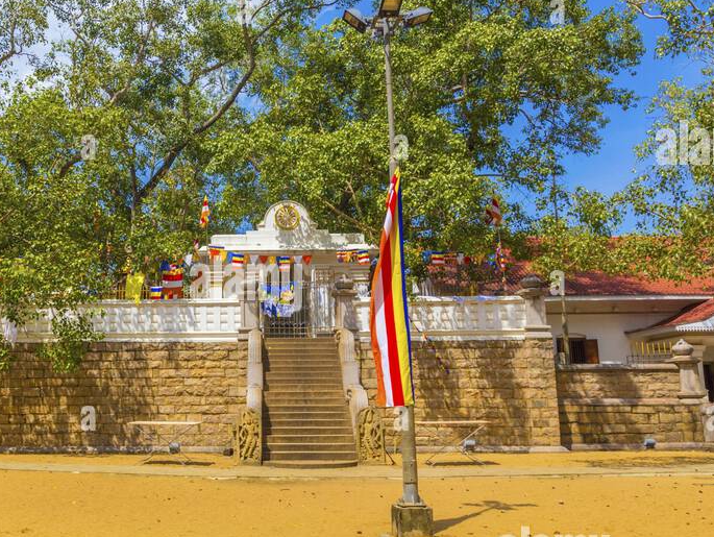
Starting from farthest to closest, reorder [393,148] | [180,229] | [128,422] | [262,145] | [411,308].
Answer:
1. [180,229]
2. [262,145]
3. [411,308]
4. [128,422]
5. [393,148]

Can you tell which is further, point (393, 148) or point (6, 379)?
point (6, 379)

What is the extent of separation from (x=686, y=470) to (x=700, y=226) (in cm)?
475

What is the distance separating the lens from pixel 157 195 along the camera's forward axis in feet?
84.8

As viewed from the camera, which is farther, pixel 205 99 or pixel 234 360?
pixel 205 99

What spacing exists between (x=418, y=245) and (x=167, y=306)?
8265 millimetres

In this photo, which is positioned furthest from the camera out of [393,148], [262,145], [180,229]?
[180,229]

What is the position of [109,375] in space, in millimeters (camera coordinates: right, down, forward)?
(-6540, 2822, 16381)

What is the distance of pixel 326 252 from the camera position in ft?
71.8

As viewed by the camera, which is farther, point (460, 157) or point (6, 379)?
point (460, 157)

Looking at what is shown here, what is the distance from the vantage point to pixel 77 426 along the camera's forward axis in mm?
15943

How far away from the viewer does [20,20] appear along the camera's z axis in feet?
78.9

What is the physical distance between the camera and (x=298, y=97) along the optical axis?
23343mm

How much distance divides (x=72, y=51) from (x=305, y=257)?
13.0m

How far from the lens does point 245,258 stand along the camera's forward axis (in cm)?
2158

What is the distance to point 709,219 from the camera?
563 inches

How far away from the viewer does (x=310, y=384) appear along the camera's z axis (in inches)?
652

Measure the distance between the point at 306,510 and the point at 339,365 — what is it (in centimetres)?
818

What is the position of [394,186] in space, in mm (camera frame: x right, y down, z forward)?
(404, -986, 8383)

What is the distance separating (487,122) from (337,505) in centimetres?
1712

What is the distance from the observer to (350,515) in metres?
8.93

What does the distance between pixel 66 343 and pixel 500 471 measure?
10.5 meters

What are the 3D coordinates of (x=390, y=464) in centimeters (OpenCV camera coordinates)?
(66, 417, 1390)
